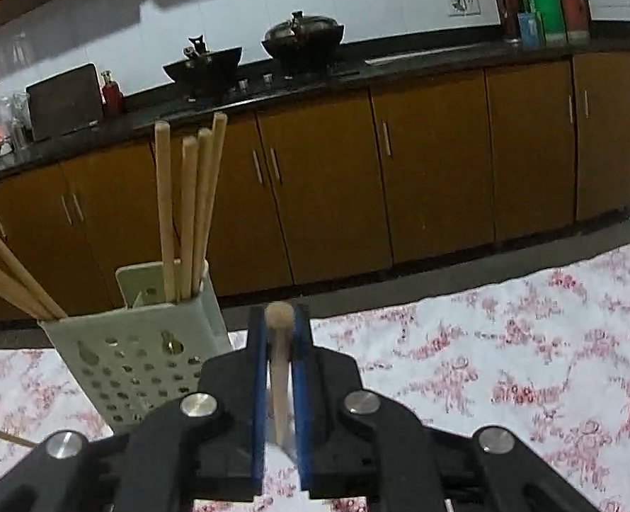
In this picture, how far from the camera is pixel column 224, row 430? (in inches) It's 2.9 inches away.
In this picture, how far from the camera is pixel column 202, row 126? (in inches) It's 53.5 inches away.
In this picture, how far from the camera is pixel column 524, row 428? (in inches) It's 11.6 inches away.
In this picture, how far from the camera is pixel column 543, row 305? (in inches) It's 16.4 inches away.
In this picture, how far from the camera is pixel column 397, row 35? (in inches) It's 68.9 inches away.
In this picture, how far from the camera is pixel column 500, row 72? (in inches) It's 51.4 inches away.
